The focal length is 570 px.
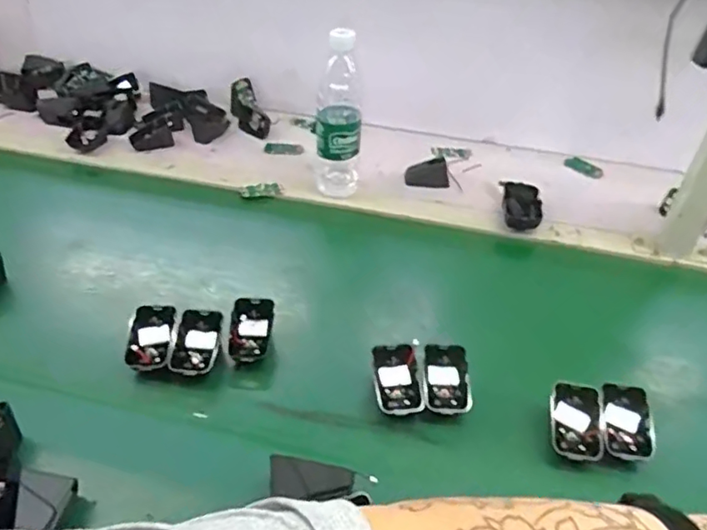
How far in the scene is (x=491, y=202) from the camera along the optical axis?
84.2cm

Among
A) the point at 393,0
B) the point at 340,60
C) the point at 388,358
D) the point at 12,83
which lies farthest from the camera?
the point at 393,0

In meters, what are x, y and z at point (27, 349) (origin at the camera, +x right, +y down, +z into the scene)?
(-0.346, 0.090, 0.606)

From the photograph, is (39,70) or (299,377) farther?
(39,70)

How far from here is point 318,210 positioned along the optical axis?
2.714 ft

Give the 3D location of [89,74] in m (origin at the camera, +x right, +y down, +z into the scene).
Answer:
(-0.498, -0.360, 1.077)

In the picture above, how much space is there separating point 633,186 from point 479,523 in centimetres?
82.4

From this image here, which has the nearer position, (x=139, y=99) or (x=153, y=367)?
(x=153, y=367)

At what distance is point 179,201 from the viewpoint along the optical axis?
81.3cm

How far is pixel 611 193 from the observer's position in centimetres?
89.7

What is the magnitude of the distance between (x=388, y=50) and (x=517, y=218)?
1.093m

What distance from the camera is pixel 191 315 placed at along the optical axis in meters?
0.584

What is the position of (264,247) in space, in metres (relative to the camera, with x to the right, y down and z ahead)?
(-0.120, -0.024, 0.769)

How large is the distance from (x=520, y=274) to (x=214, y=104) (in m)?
0.632

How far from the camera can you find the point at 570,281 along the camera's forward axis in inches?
30.37

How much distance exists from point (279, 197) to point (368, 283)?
0.611 feet

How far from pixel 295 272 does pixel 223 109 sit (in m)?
0.450

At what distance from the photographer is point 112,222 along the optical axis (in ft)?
2.571

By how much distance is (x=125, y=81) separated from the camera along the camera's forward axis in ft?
3.442

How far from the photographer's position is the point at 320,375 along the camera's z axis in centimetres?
76.8

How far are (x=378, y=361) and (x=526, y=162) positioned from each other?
1.837ft

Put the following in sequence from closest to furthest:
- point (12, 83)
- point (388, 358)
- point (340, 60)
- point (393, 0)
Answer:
point (388, 358) < point (340, 60) < point (12, 83) < point (393, 0)
